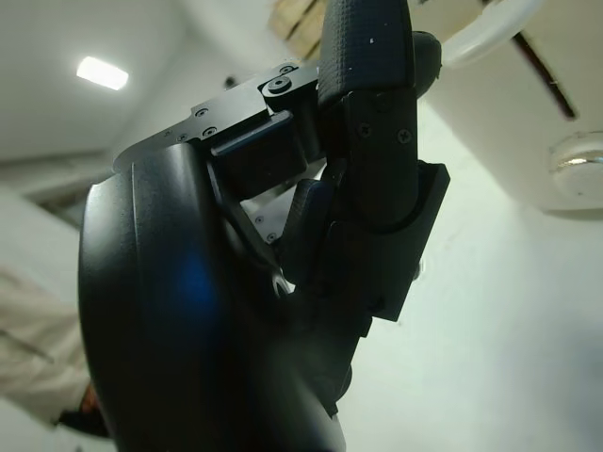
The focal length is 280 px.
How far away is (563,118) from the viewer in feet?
0.372

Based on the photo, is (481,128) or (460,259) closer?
(481,128)

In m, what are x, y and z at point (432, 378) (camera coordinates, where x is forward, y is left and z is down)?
(0.168, -0.084, 0.096)

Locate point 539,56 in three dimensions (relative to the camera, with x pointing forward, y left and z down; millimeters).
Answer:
(102, -91, -61)

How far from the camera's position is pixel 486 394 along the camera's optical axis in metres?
0.140

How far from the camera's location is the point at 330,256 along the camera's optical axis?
0.243 ft

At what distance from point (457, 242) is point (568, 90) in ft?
0.427

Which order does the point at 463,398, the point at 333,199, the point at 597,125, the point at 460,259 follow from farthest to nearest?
the point at 460,259 > the point at 463,398 > the point at 597,125 > the point at 333,199

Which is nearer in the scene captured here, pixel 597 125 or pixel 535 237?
pixel 597 125

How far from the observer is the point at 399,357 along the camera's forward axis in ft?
0.640

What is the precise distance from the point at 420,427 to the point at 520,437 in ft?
0.170

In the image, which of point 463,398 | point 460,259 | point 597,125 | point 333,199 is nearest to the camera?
point 333,199

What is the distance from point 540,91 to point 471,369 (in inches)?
5.57

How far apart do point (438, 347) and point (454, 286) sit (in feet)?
0.141

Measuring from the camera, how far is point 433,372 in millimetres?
170

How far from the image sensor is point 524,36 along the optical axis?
10.0 cm

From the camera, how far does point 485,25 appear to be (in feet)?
0.308

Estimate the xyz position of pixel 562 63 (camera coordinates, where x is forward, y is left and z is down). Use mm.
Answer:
(99, -98, -57)

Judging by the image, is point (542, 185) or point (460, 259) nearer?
point (542, 185)

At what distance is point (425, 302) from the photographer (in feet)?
0.672

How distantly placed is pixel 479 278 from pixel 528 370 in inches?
2.44

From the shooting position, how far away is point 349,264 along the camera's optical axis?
7.4 centimetres

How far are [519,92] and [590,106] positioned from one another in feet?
0.082
